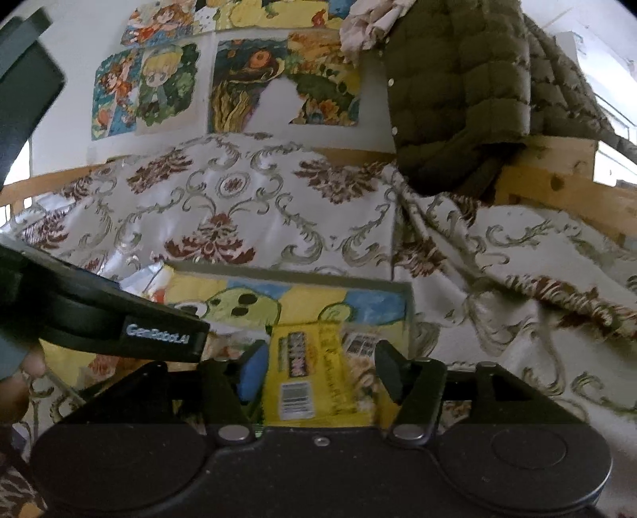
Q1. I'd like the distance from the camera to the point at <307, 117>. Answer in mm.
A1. 926 mm

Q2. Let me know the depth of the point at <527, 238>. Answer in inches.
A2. 12.5 in

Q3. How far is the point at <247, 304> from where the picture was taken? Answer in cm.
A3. 33.8 cm

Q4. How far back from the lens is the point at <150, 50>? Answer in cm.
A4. 75.6 cm

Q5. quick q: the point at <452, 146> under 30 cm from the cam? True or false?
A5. false

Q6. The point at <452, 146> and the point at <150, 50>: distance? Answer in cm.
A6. 113.5 cm

